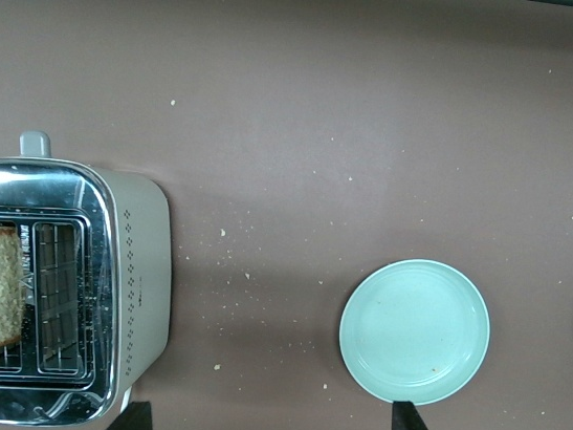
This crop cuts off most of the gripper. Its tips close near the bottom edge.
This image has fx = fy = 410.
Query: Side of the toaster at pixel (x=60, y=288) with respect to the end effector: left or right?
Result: left
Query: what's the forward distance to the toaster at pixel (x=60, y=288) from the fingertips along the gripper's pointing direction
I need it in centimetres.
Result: approx. 21 cm
